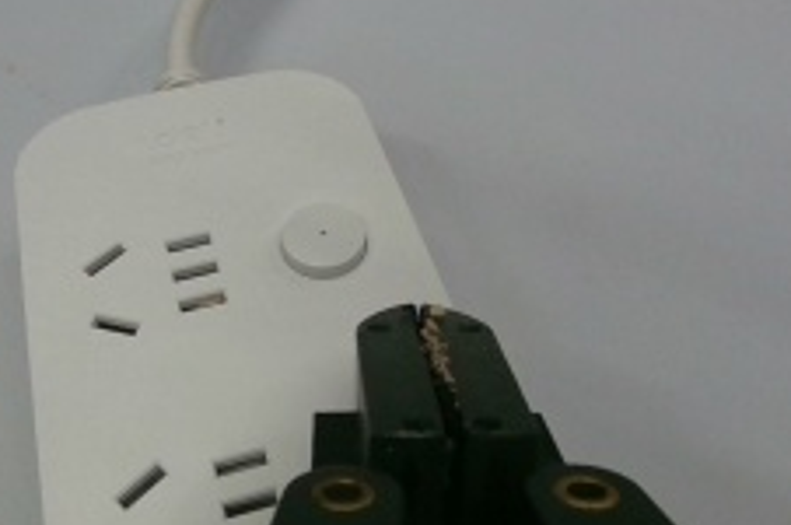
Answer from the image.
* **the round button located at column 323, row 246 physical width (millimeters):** 14
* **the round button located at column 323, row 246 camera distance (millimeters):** 126
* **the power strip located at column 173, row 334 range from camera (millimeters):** 119
